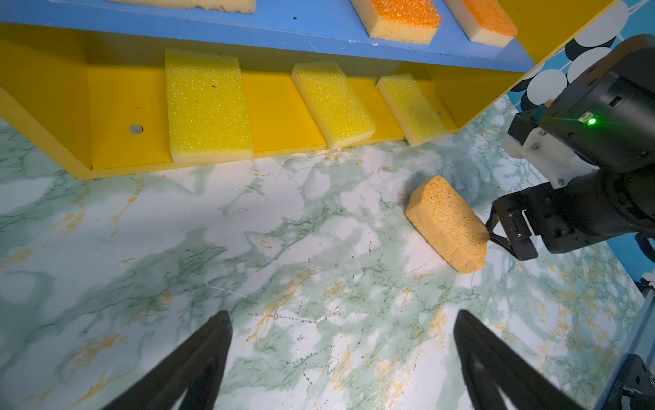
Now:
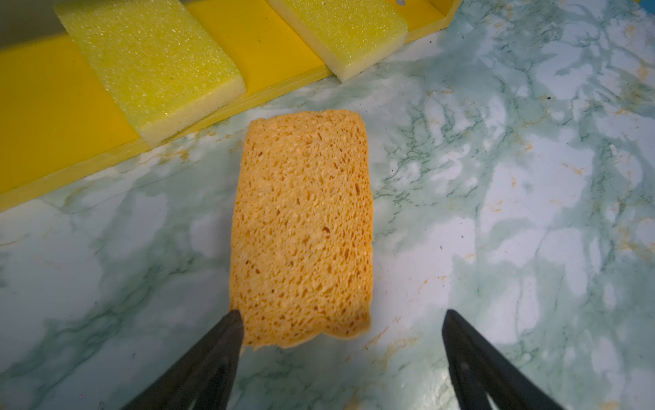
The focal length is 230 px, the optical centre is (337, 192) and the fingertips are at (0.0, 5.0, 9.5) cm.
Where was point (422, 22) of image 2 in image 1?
[449, 128]
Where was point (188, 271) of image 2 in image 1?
[340, 214]
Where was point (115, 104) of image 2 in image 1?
[312, 123]
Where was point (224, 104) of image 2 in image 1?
[360, 140]
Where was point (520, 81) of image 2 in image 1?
[487, 174]
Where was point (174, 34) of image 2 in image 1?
[350, 102]
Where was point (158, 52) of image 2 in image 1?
[345, 108]
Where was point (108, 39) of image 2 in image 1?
[324, 95]
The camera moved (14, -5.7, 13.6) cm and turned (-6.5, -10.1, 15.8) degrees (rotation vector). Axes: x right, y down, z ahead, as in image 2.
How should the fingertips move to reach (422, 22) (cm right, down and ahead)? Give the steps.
Match in image 1: (449, 128)
Lens distortion: small
With the camera's turn undone = (449, 128) rotated by (6.5, 10.1, -15.8) degrees = (481, 51)
Shift in x = 481 - 422 = 59 px
Pixels from centre = 481 - 337 = 144 px
Depth = (focal length * move right - pixels from centre * move ahead) / shift = (230 * 14 - 144 * 13.6) / 59 = (3220 - 1958.4) / 59 = 1261.6 / 59 = 21.4 cm
Right of the camera: about 7.8 cm
Down from the camera: about -14.9 cm
From the fingertips = (right, down, depth) - fingertips = (7.8, -14.9, 21.4) - (0.0, 5.0, 9.5) = (7.8, -19.9, 11.9) cm
Between the fingers? no
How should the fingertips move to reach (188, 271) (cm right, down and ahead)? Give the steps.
Match in image 1: (340, 214)
Lens distortion: small
With the camera's turn undone = (340, 214) rotated by (6.5, 10.1, -15.8) degrees = (383, 181)
Shift in x = 383 - 188 = 195 px
Pixels from centre = 383 - 337 = 46 px
Depth = (focal length * move right - pixels from centre * move ahead) / shift = (230 * 14 - 46 * 13.6) / 195 = (3220 - 625.6) / 195 = 2594.4 / 195 = 13.3 cm
Right of the camera: about -8.7 cm
Down from the camera: about 4.3 cm
From the fingertips = (right, down, depth) - fingertips = (-8.7, 4.3, 13.3) - (0.0, 5.0, 9.5) = (-8.7, -0.7, 3.8) cm
Between the fingers? no
